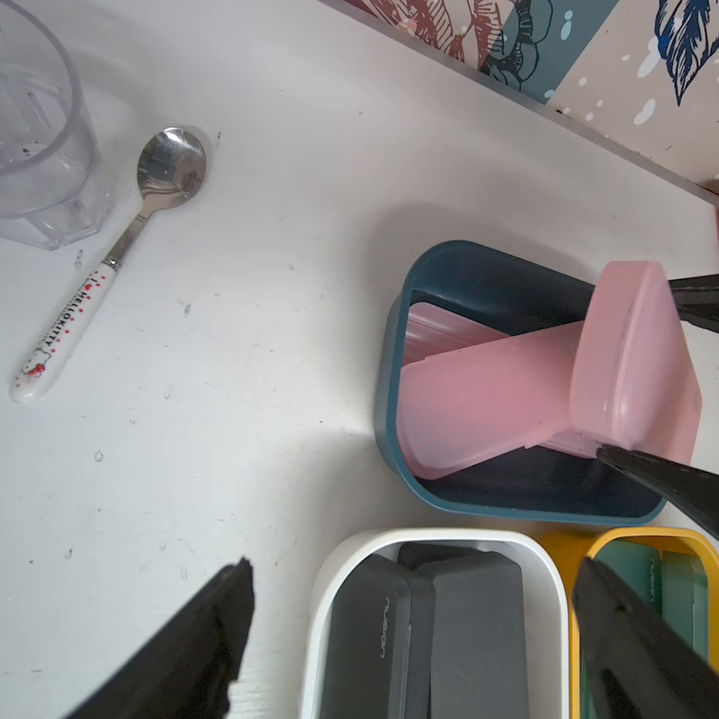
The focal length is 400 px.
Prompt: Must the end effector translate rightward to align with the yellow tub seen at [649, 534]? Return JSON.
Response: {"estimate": true}

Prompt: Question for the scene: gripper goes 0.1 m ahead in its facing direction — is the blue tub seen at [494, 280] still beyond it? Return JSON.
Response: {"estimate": true}

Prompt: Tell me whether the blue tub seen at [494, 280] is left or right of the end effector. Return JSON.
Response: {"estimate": "right"}

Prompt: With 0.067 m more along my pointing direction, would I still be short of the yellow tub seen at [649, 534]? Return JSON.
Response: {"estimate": true}

